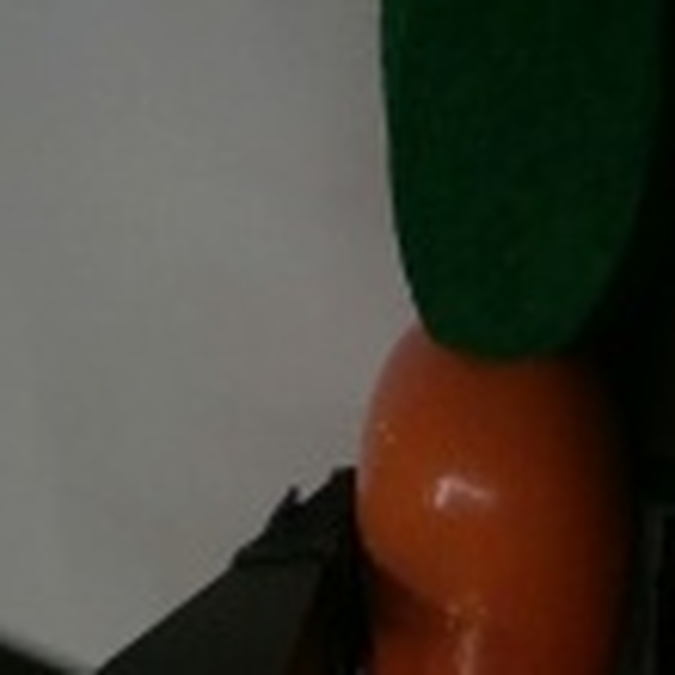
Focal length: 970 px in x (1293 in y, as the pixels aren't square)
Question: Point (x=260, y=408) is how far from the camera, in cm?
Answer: It's 17.7 centimeters away.

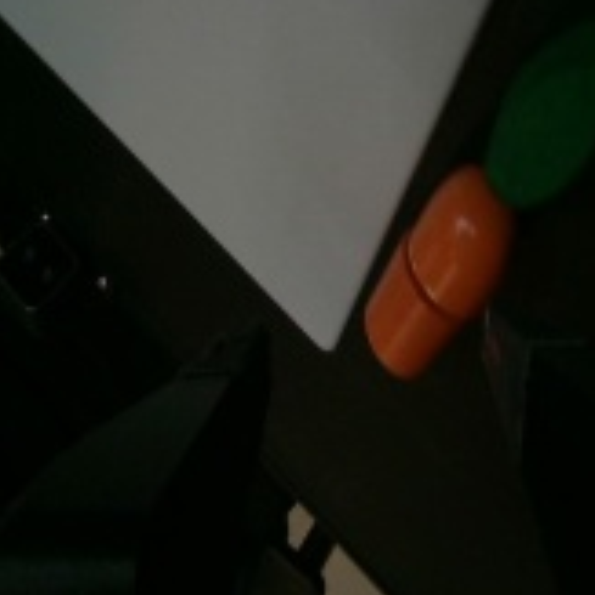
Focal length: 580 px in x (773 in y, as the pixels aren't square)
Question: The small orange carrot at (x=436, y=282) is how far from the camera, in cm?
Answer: It's 23.6 centimeters away.

